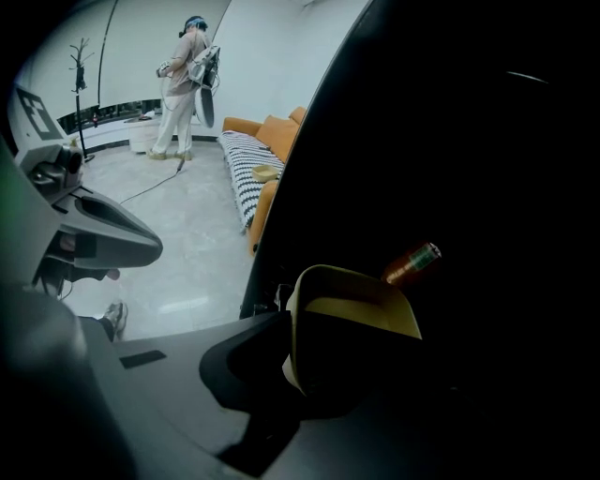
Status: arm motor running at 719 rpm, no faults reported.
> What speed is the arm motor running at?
719 rpm
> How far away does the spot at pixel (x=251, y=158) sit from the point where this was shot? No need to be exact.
86 cm.
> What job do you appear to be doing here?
Handling a yellowish container
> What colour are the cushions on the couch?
The couch cushions are orange.
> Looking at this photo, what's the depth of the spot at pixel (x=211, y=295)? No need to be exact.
58 cm.
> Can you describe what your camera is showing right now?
A yellowish container sits by my gripper against a very dark area, while beyond it a person stands in a bright room with a couch and a coat stand.
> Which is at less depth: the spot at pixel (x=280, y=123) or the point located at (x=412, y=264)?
The point located at (x=412, y=264).
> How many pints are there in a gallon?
There are eight pints in a gallon.
